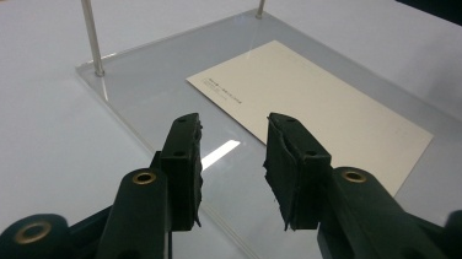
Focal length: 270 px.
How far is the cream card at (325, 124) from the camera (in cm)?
23.4
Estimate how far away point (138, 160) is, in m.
0.178
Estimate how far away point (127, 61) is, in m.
0.246
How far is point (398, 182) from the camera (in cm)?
19.7
